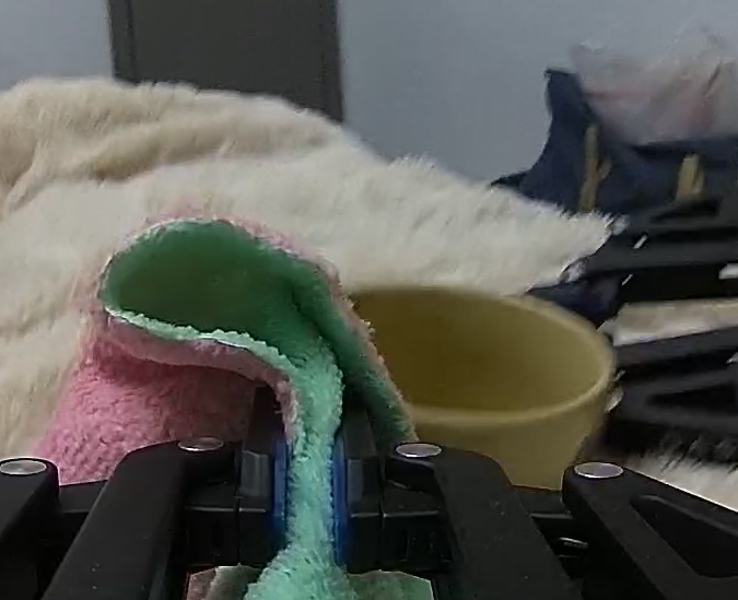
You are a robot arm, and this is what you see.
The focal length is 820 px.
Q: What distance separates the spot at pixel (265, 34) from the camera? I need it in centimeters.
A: 237.6
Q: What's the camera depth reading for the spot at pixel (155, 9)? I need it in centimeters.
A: 213.3
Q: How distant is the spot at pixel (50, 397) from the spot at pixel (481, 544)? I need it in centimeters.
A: 24.1
